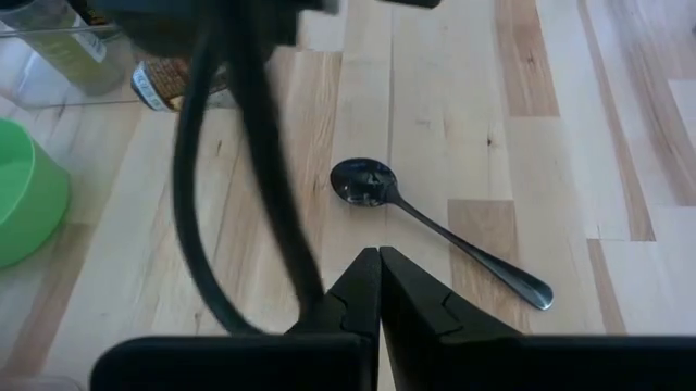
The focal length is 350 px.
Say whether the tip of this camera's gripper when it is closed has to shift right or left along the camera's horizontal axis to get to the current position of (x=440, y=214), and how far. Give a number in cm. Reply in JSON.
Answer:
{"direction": "right", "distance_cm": 5.4}

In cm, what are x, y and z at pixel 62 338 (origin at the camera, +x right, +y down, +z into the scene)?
(-19.4, 9.4, 23.4)

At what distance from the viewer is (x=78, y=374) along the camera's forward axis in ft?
0.73

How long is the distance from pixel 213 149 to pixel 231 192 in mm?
45

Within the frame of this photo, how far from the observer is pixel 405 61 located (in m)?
0.31

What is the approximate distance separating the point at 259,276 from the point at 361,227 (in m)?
0.08

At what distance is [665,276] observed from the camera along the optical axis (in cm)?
21.9

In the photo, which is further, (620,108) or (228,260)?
(620,108)

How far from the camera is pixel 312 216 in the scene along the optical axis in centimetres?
25.6

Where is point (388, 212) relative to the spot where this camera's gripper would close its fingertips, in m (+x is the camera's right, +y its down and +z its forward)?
(0.017, -0.009, 0.143)

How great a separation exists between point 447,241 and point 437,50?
178 millimetres

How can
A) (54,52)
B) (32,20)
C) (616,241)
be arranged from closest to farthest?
(616,241) → (32,20) → (54,52)

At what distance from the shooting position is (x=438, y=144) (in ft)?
0.89

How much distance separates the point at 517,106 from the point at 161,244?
0.29 m

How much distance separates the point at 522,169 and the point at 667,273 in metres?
0.11

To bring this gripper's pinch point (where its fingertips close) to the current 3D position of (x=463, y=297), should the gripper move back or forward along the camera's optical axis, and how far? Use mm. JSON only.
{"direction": "forward", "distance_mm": 115}

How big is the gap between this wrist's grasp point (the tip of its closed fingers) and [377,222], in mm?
141

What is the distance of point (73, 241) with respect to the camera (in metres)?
0.26

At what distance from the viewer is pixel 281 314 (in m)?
0.23

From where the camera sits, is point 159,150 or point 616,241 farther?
point 159,150

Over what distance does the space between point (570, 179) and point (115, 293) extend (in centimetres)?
33.3

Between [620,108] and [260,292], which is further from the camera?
[620,108]

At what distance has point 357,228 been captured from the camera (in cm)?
25.0

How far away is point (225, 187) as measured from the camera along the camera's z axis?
272mm

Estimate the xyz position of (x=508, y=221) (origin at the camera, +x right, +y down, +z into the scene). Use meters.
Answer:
(0.109, 0.015, 0.243)

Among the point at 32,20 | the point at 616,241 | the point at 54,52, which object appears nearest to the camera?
the point at 616,241

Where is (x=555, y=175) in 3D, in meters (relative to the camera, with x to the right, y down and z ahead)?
(0.149, -0.017, 0.254)
